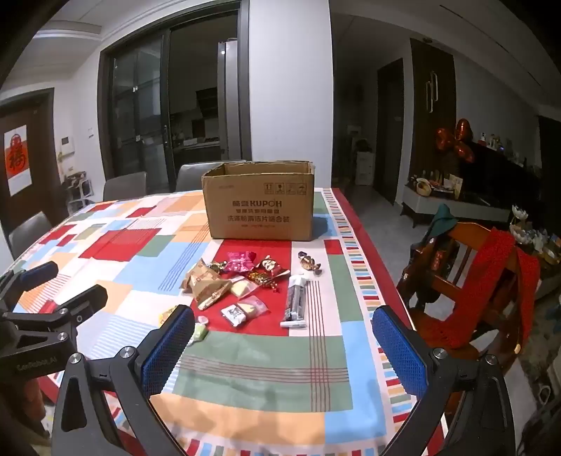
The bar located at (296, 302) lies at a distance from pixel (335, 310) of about 6 cm.
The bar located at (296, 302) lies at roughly 30 cm from the camera.
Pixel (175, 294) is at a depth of 33 cm.
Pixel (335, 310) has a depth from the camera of 30 cm.
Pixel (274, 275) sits 36 cm from the camera.
